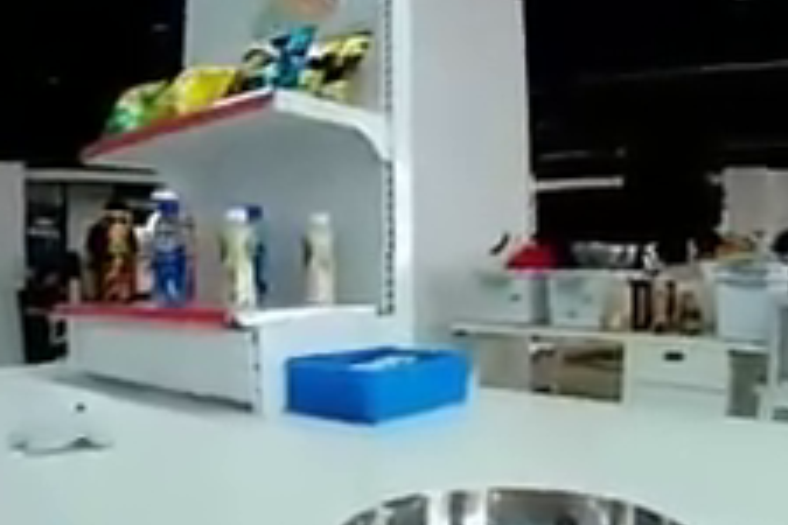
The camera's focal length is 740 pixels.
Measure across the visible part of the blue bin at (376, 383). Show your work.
Physical size: about 31.3 cm
Edges: (285, 385), (467, 385)
Size in pixels = 467 - 285 = 182 px
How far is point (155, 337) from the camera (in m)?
1.38
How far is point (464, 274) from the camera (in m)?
3.27
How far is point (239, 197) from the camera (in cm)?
157.6
